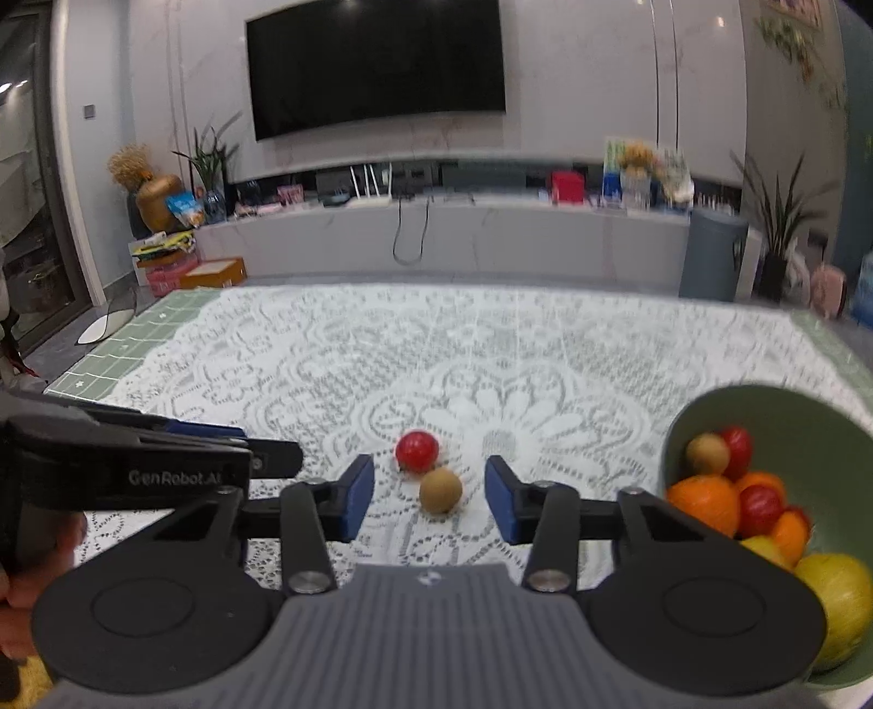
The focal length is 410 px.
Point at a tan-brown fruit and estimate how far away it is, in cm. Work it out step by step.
Location: (441, 488)
Edges: (422, 507), (455, 474)
Apparent size = √((455 − 422)² + (507 − 474)²) = 47 px
True size ≈ 2.9 cm
Distance from the camera = focal length × true size / apparent size = 410 × 2.9 / 47 = 25.3 cm
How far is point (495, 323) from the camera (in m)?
0.453
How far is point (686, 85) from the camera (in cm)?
123.8
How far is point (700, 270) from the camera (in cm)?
129.9
